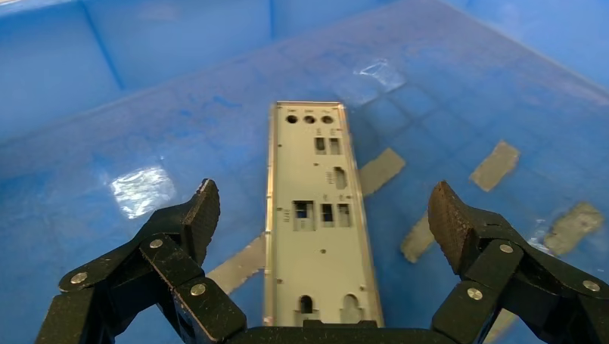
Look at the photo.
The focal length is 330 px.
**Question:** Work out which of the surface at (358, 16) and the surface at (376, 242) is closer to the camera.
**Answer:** the surface at (376, 242)

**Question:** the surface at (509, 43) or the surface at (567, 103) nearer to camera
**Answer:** the surface at (567, 103)

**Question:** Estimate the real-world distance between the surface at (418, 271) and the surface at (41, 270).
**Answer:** ~0.188 meters

